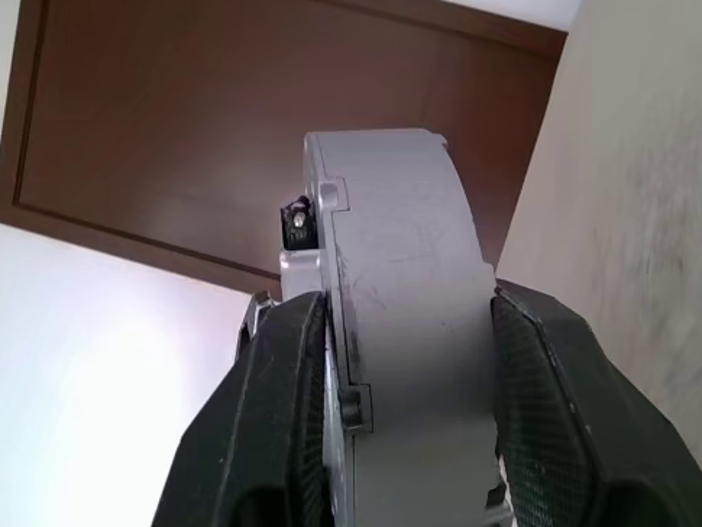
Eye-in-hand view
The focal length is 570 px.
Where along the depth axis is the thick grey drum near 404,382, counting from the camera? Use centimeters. Roughly 9 centimeters.
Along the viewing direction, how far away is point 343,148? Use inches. Approximately 4 inches.
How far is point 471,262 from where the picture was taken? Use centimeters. Approximately 10 centimeters.
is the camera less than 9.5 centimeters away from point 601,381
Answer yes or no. yes
